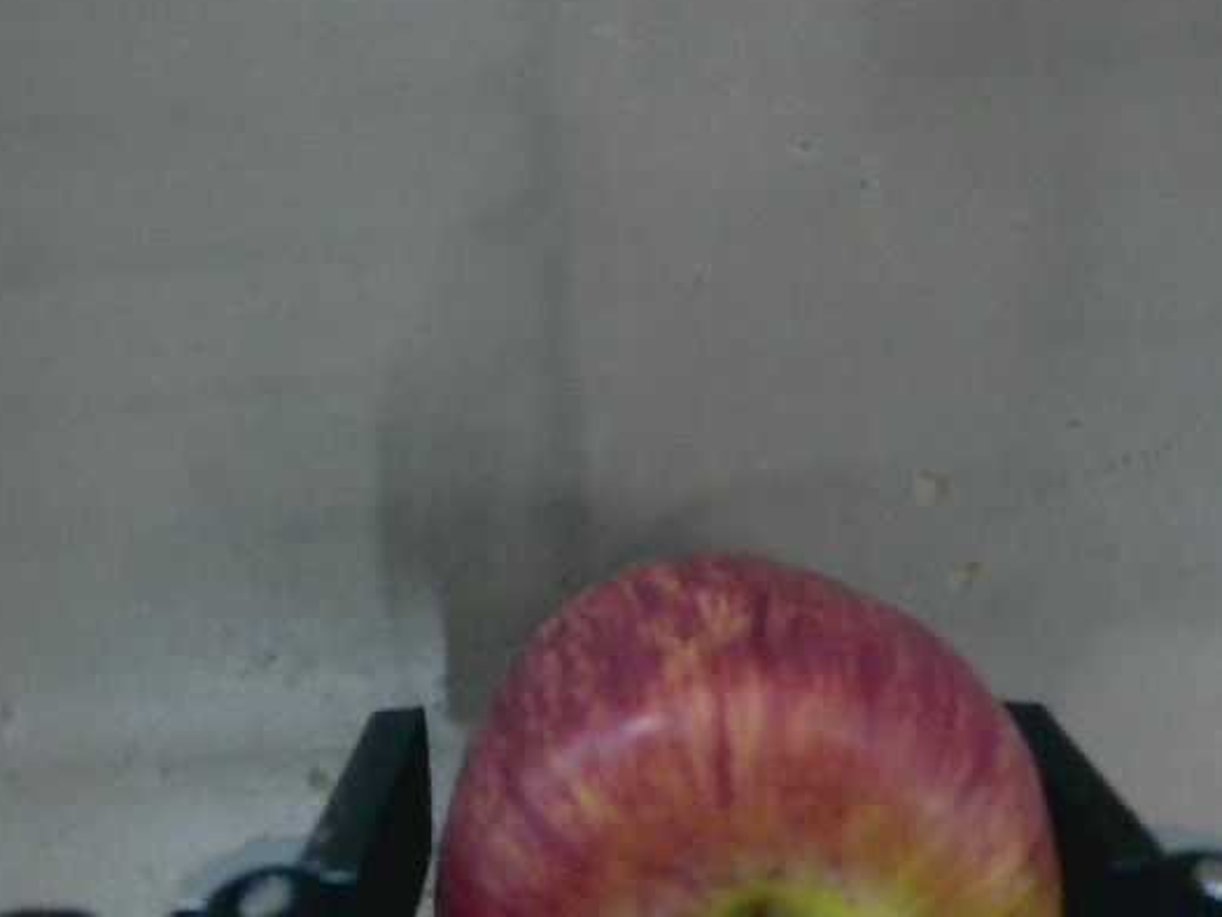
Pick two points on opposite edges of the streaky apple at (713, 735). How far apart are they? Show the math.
Physical size ≈ 5.6 cm
Edges: (472, 735), (1020, 735)
Size in the image = 1020 - 472 = 548 px
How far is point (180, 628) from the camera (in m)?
0.155
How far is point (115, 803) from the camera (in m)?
0.156
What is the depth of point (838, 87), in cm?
15.0
